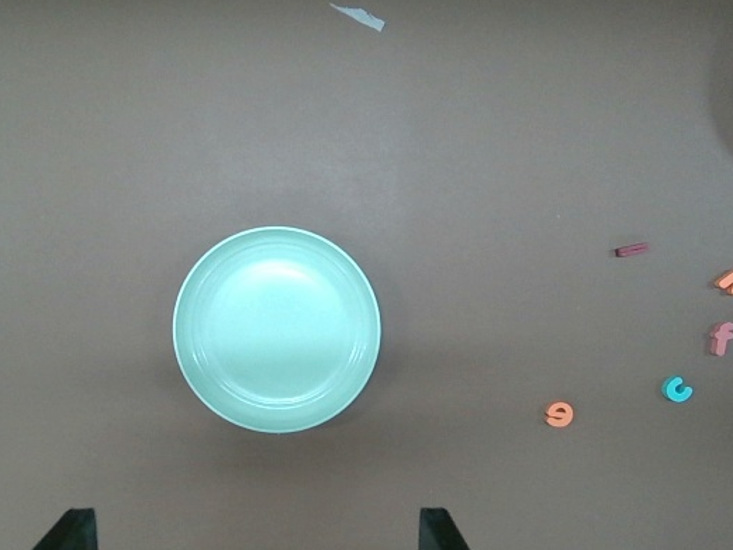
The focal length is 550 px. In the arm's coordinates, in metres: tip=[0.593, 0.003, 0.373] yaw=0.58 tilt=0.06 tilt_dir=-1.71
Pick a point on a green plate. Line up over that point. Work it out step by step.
Green plate: pixel (276, 311)
Spot straight below the gripper: (298, 327)
Gap right in the image ≈ -0.022 m
Gap up in the image ≈ 0.016 m
Image right, in the arm's axes = (cos(yaw), sin(yaw)) = (cos(0.58), sin(0.58)) = (0.836, 0.548)
Image up, in the arm's axes = (-sin(yaw), cos(yaw)) = (-0.548, 0.836)
Move = gap right · image right + gap up · image up = -0.022 · (0.836, 0.548) + 0.016 · (-0.548, 0.836) = (-0.027, 0.001) m
New position = tip + move = (0.593, 0.003) + (-0.027, 0.001) = (0.566, 0.004) m
Length of the move = √((-0.027)² + 0.001²) = 0.027 m
Lined up to begin with (within 0.02 m)? 0.027 ≥ 0.02, so no
